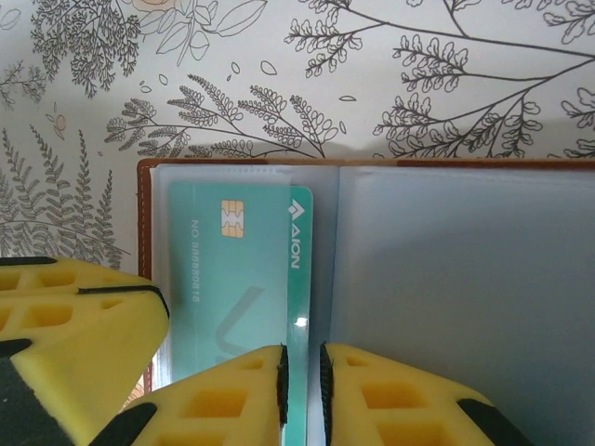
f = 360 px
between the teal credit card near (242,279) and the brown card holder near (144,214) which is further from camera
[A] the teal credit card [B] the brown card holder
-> B
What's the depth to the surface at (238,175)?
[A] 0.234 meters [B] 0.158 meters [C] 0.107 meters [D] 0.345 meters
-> C
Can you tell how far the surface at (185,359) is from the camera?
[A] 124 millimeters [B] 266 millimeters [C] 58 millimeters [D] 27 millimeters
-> A
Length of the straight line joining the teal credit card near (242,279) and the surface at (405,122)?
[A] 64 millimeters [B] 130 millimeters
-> A
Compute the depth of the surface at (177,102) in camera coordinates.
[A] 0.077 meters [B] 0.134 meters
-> B
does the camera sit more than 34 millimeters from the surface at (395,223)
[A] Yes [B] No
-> A
